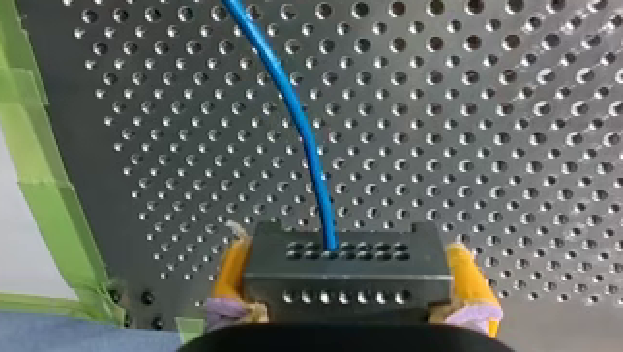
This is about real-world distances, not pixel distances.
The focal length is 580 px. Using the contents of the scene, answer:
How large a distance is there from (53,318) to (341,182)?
1.212ft

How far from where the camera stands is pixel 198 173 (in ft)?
1.318

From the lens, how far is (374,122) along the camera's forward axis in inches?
13.88

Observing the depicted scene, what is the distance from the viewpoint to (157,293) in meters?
0.484

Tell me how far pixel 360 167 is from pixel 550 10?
144 mm

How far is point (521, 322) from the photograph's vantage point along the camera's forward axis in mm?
426

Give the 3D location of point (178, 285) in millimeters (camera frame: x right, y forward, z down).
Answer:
(-106, 474, 88)

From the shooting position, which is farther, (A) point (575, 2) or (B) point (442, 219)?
(B) point (442, 219)

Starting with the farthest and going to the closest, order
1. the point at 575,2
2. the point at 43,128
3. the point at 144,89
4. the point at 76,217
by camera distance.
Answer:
the point at 76,217 → the point at 43,128 → the point at 144,89 → the point at 575,2

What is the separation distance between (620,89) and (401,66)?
0.119 m

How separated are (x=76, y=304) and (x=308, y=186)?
0.866 feet

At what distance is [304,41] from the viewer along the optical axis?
13.02 inches

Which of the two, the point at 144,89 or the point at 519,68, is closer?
the point at 519,68

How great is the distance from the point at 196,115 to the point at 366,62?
11.6 cm

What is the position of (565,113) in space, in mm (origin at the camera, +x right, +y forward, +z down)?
(144, 324, -36)

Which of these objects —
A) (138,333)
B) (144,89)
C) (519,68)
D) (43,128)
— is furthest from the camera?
(138,333)

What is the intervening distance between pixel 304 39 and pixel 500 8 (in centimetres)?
10.7

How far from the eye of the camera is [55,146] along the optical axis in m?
0.413

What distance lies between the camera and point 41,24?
14.12 inches

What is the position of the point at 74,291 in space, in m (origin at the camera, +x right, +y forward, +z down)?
(-0.202, 0.510, 0.098)

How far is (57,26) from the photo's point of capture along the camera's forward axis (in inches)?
14.05

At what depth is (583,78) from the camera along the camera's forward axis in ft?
1.031

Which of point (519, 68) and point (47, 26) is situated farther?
point (47, 26)
